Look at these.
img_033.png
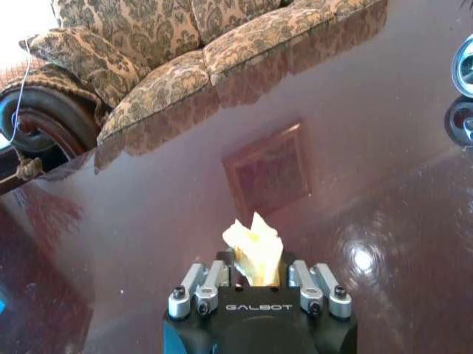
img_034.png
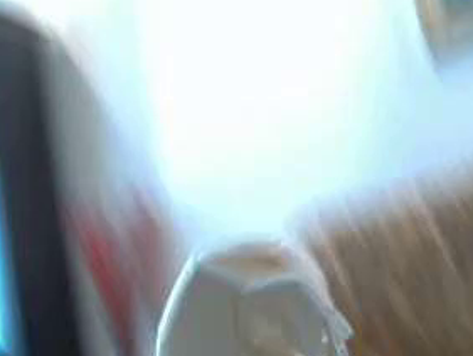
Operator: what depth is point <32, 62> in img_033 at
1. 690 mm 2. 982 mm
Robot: 2. 982 mm
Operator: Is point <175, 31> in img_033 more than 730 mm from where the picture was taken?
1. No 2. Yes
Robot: 2. Yes
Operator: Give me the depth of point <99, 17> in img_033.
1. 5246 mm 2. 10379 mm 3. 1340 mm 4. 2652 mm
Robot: 3. 1340 mm
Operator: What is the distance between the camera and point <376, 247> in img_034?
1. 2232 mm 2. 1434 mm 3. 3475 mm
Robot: 2. 1434 mm
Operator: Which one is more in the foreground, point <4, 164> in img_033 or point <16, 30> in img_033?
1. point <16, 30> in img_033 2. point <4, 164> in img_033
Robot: 2. point <4, 164> in img_033
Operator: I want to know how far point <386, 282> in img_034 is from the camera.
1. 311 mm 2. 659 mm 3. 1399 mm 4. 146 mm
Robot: 3. 1399 mm
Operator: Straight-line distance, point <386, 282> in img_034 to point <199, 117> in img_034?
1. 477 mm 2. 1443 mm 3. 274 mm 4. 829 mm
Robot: 4. 829 mm
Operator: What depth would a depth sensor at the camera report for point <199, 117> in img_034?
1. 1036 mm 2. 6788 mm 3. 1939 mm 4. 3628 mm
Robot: 3. 1939 mm
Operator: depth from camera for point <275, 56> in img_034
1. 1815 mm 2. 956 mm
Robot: 1. 1815 mm
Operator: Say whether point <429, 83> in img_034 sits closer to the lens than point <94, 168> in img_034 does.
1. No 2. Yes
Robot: 2. Yes
